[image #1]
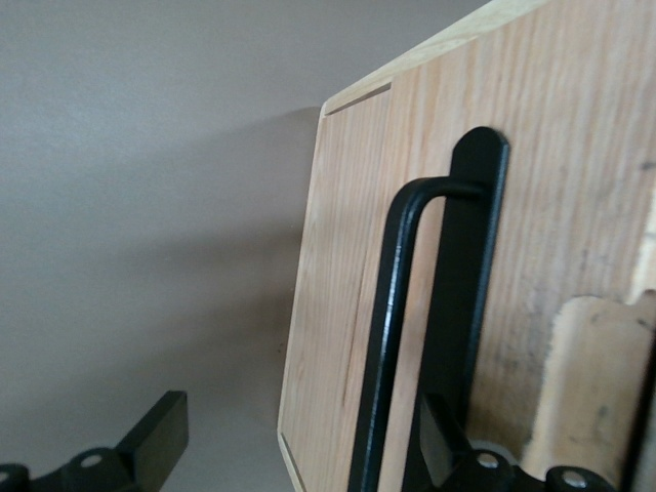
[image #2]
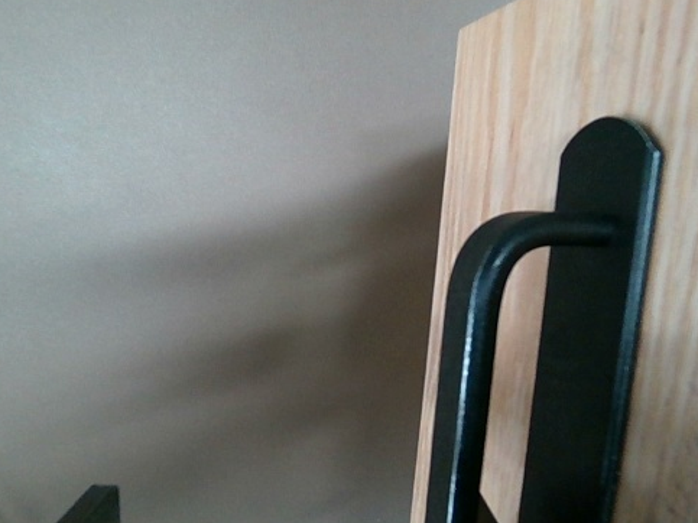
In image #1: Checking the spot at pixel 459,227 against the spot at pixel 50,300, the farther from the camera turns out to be the spot at pixel 50,300.
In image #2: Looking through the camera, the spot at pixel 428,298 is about 16.0 inches away.
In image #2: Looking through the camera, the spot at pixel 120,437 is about 14.0 inches away.
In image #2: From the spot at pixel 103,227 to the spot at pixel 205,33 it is 5.2 inches.
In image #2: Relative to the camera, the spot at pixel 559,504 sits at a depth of 5.4 inches.
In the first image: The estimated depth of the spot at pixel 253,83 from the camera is 14.3 inches.
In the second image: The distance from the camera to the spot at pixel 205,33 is 13.3 inches.
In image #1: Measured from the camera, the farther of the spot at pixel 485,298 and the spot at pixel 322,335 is the spot at pixel 322,335.
